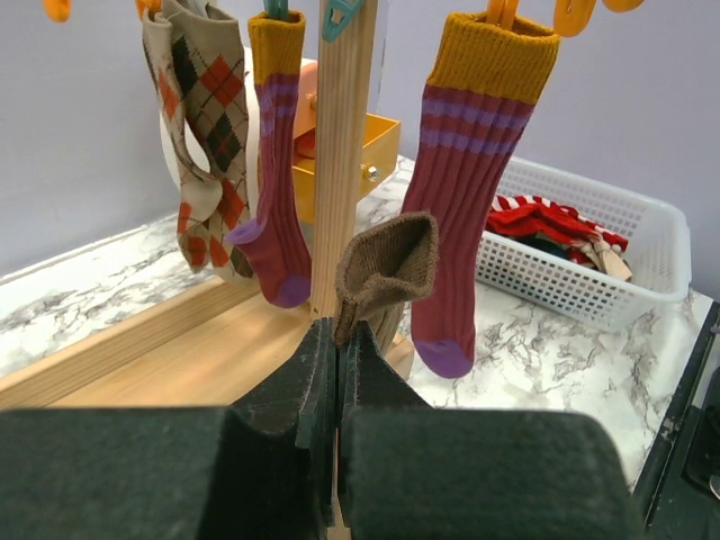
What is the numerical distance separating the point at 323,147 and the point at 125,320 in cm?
28.1

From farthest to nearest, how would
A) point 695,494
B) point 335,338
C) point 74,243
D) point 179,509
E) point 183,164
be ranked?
point 74,243, point 695,494, point 183,164, point 335,338, point 179,509

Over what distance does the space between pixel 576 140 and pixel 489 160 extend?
0.58 metres

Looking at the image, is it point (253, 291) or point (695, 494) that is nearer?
point (695, 494)

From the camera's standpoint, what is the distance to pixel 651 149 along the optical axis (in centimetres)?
67.3

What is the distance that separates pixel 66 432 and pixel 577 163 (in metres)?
0.85

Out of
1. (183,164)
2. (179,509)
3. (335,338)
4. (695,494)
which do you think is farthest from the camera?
(695,494)

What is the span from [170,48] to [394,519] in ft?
1.25

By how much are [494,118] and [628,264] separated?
57.1 centimetres

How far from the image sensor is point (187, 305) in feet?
1.66

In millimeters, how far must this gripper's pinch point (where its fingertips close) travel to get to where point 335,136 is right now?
269

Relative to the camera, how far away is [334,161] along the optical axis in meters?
0.39

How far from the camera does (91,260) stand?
24.32 inches

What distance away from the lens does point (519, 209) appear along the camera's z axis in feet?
2.22

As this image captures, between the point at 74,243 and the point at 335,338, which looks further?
the point at 74,243

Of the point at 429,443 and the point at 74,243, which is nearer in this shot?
the point at 429,443

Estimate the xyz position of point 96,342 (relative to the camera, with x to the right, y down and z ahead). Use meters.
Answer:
(-0.271, 0.068, 0.443)

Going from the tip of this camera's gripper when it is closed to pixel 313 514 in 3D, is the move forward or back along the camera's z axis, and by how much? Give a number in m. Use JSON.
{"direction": "back", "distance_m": 0.074}

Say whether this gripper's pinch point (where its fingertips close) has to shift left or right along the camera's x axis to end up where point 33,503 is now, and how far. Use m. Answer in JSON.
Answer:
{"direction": "left", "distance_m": 0.016}

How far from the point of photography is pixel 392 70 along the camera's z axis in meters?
0.93

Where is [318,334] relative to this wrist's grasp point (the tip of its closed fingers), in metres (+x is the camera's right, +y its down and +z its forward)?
(-0.006, -0.002, -0.024)

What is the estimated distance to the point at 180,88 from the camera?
0.35 m

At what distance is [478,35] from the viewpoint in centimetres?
20.4

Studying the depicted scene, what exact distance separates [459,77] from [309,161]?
0.48 metres

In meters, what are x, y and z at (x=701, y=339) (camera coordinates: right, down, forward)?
(0.465, 0.088, 0.600)

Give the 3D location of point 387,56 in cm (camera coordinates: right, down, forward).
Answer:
(5.0, -46.0, 92.2)

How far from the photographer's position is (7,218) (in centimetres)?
55.5
